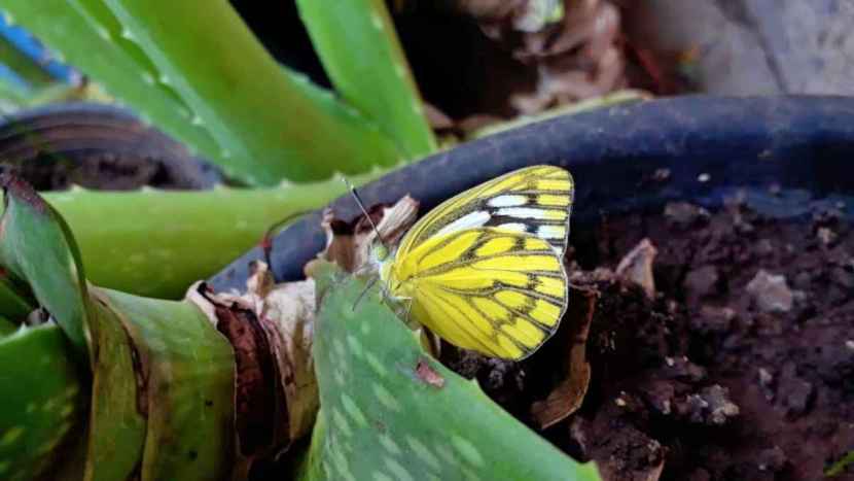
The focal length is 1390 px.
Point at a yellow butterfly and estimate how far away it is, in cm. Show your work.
Position in the image: (489, 263)
Edge pixels: (419, 322), (571, 189)
Size in pixels = √((571 − 419)² + (322 − 189)²) = 202 px
Physical size ≈ 3.1 cm
Depth = focal length × physical size / size in pixels = 1390 × 3.1 / 202 = 21.3 cm
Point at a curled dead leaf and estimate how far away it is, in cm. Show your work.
Position in the image: (287, 333)
Edge pixels: (240, 448), (406, 197)
Size in pixels = √((406 − 240)² + (448 − 197)²) = 301 px
Physical size ≈ 5.0 cm
Depth = focal length × physical size / size in pixels = 1390 × 5.0 / 301 = 23.1 cm
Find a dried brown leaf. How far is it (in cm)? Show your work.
Position in the image: (570, 362)
Edge pixels: (553, 424), (585, 289)
Size in pixels = √((585 − 553)² + (424 − 289)²) = 139 px
Physical size ≈ 2.2 cm
Depth = focal length × physical size / size in pixels = 1390 × 2.2 / 139 = 22.0 cm
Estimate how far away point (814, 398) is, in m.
0.247
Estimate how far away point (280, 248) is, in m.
0.262
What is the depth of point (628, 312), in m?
0.241
